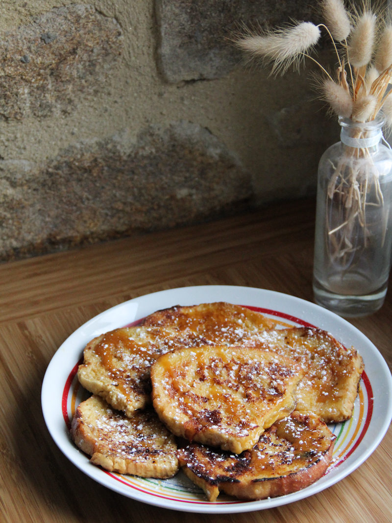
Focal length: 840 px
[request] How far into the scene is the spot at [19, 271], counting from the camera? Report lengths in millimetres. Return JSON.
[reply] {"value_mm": 843}
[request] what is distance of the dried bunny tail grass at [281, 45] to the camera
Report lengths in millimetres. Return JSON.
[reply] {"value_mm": 666}
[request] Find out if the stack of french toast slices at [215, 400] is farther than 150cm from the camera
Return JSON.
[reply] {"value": false}
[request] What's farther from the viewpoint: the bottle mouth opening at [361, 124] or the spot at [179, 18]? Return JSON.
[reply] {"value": "spot at [179, 18]"}
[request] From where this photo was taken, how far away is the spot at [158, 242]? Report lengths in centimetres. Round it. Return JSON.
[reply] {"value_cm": 89}
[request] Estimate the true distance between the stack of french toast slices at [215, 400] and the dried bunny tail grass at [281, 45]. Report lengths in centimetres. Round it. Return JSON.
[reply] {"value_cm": 28}
